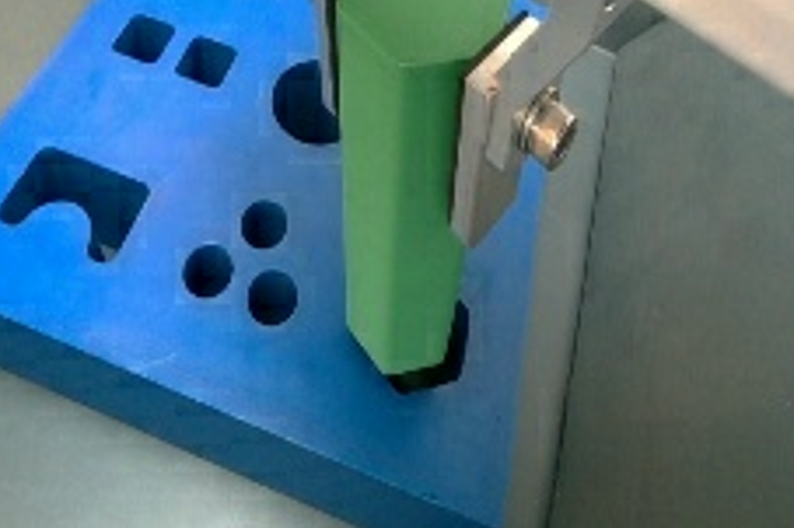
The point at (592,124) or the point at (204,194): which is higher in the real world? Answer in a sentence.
The point at (204,194) is higher.
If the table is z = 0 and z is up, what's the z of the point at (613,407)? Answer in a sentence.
Its height is 2.1 cm.
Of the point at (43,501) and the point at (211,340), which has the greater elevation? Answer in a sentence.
The point at (211,340) is higher.
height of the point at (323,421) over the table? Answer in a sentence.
It's 4.9 cm up.
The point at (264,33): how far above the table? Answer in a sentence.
Its height is 4.9 cm.
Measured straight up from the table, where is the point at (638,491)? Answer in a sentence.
Its height is 3.2 cm.
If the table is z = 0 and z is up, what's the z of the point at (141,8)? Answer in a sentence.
Its height is 4.9 cm.
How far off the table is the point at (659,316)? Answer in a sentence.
Its height is 3.4 cm.
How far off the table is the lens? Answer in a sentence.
It's 22.9 cm up.
